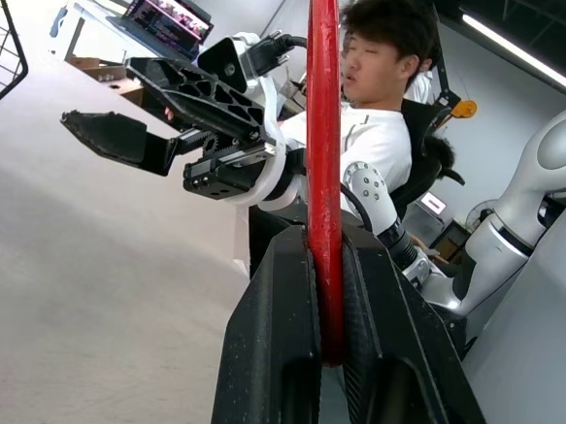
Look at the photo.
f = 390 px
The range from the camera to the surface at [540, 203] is 313 millimeters.
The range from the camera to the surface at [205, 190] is 265 millimeters.
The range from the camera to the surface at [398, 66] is 856 millimeters.
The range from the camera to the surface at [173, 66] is 179 millimeters.
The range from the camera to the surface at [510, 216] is 335 millimeters.
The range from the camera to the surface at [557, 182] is 292 millimeters.
